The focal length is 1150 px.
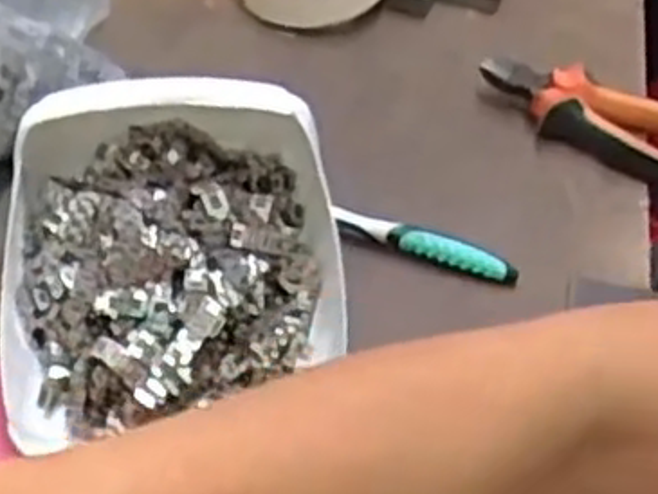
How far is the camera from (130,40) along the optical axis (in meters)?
0.74

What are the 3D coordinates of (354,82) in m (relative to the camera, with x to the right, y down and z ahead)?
(0.015, -0.101, 0.709)

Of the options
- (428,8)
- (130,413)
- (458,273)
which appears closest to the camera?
(130,413)

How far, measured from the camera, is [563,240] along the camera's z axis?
61.5 centimetres

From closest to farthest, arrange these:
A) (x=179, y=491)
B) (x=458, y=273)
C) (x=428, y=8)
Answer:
(x=179, y=491), (x=458, y=273), (x=428, y=8)

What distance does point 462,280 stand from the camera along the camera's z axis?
1.948 ft

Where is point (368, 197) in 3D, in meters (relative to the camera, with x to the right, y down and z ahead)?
(0.021, -0.026, 0.617)

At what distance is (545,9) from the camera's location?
2.558 feet

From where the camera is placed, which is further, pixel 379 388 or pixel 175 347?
pixel 175 347

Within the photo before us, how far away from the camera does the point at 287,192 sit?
595 mm

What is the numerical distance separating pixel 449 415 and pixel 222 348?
166 millimetres

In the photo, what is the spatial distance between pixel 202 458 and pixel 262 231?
209 millimetres

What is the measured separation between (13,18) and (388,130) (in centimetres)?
22.2

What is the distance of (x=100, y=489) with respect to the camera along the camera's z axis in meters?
0.35

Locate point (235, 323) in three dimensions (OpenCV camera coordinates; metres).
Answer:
(-0.042, 0.035, 0.515)

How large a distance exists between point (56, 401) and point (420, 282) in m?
0.20

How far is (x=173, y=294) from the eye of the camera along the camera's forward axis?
0.51 meters

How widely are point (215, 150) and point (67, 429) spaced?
6.66 inches

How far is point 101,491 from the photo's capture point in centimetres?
34.6

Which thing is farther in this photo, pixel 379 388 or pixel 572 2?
pixel 572 2

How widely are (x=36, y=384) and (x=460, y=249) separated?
0.22 metres

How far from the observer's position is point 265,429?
14.32 inches

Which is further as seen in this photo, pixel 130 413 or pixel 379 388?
pixel 130 413
